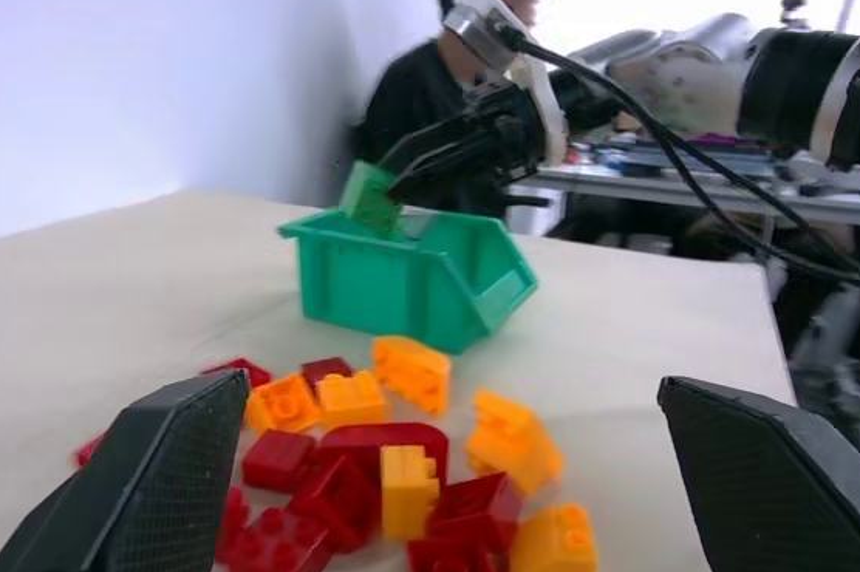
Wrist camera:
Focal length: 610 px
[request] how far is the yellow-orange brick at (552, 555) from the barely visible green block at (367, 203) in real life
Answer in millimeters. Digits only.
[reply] 259
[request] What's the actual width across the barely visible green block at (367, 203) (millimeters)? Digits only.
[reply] 39
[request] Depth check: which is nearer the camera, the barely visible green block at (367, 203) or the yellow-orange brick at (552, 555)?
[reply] yellow-orange brick
